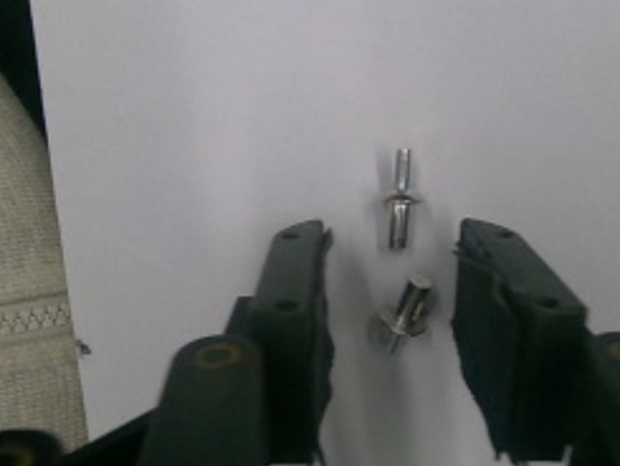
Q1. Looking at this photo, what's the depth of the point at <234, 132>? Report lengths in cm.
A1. 11.4 centimetres

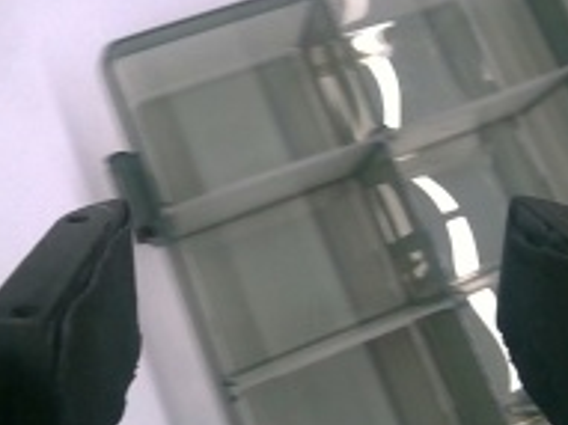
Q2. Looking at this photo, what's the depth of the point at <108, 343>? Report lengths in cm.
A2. 8.1 centimetres

